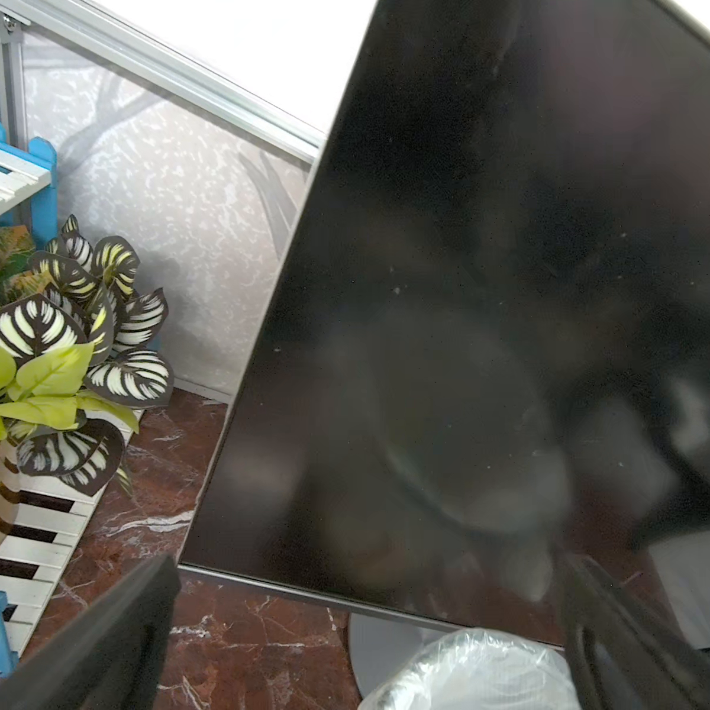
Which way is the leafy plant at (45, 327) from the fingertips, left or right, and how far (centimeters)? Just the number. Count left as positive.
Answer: 19.9
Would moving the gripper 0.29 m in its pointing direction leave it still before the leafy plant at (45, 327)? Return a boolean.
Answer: False
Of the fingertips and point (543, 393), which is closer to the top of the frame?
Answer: Point (543, 393)
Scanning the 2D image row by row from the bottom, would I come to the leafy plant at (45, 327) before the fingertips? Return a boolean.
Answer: False
